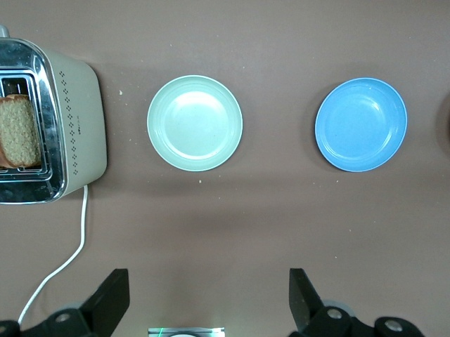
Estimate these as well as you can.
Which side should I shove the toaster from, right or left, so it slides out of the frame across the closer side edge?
right
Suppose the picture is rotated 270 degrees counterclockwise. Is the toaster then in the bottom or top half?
top
